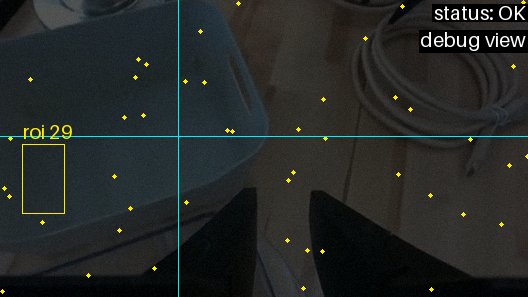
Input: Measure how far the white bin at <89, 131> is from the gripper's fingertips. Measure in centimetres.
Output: 25.6
